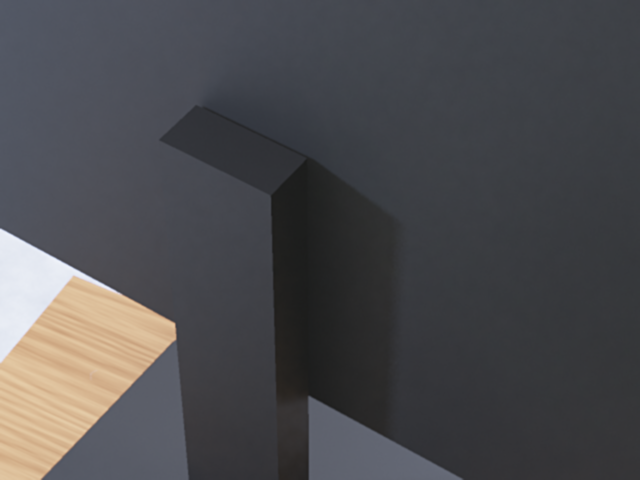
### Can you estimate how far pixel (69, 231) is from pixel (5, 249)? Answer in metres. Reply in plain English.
Somewhere around 1.394m.

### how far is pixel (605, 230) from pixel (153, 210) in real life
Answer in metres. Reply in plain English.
Around 0.242m.

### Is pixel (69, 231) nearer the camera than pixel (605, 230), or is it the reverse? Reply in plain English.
Pixel (605, 230) is nearer.

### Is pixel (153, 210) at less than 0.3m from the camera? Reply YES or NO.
NO

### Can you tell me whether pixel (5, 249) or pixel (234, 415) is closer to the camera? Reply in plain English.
Pixel (234, 415) is the nearer one.

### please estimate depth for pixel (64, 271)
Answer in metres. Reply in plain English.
That's 2.214m.

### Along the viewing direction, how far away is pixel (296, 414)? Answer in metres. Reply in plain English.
About 0.831m from the camera.

